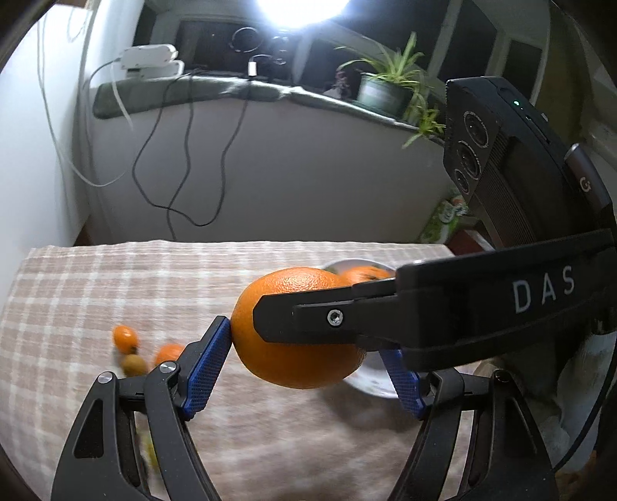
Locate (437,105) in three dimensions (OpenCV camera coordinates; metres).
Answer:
(0.970, -1.095, 1.254)

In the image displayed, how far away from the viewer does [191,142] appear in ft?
1.361

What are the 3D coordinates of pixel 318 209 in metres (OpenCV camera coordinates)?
(0.042, -0.136, 0.676)

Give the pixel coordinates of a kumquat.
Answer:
(125, 339)

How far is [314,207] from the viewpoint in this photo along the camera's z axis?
666 millimetres

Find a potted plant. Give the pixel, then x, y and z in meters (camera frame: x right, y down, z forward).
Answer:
(380, 91), at (0.215, -0.463, 0.522)

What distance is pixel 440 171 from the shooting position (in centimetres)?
72.2

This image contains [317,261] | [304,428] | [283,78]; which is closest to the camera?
[304,428]

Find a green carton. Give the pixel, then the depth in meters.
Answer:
(445,220), 0.830 meters

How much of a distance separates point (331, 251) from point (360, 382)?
0.209 m

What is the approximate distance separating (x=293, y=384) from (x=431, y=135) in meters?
0.592

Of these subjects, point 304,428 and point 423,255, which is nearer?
point 304,428

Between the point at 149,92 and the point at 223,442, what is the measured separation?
1.824 feet

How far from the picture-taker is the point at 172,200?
0.487 meters

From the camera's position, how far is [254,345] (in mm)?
99

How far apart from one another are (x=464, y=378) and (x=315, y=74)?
135.1 centimetres

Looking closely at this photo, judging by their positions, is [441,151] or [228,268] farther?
[441,151]

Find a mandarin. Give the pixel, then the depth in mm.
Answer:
[168,353], 149 mm

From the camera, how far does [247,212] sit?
606mm

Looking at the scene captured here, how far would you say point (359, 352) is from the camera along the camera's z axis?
0.104m

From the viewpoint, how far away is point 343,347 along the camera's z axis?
3.85 inches
